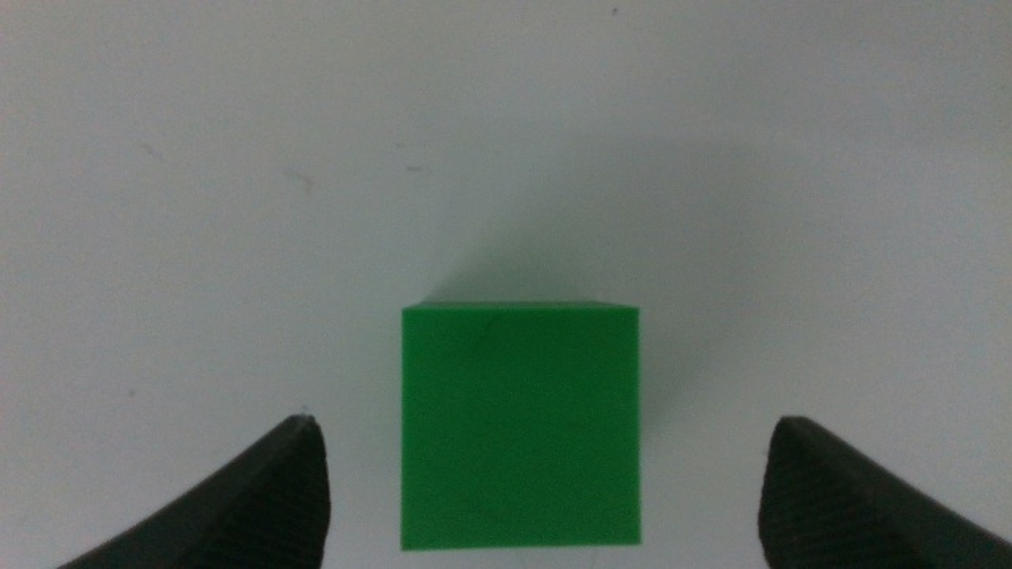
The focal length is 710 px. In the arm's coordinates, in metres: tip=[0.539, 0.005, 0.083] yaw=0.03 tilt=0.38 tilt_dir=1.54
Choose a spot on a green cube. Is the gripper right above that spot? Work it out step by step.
Green cube: pixel (522, 425)
Going straight down, the gripper lands at: (535, 441)
Gap right in the picture ≈ -0.003 m
Gap up in the picture ≈ 0.003 m
Picture right, in the arm's axes = (cos(yaw), sin(yaw)) = (cos(0.03), sin(0.03)) = (1.000, 0.030)
Picture up, in the arm's axes = (-sin(yaw), cos(yaw)) = (-0.030, 1.000)
Move = gap right * picture right + gap up * picture up = -0.003 * (1.000, 0.030) + 0.003 * (-0.030, 1.000) = (-0.003, 0.003) m
Target = tip + move = (0.539, 0.005) + (-0.003, 0.003) = (0.536, 0.008) m
Length of the move = sqrt((-0.003)^2 + 0.003^2) = 0.004 m
Lined up (within 0.02 m)? 0.004 < 0.02, so yes
